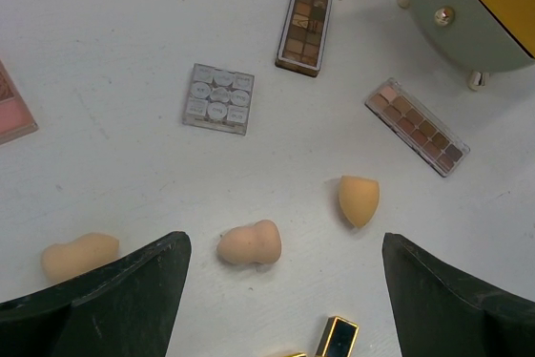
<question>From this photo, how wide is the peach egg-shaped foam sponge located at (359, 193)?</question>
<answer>About 3.6 cm, judging by the image.</answer>
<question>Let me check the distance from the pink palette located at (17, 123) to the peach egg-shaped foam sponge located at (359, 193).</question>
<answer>Approximately 31.9 cm.</answer>
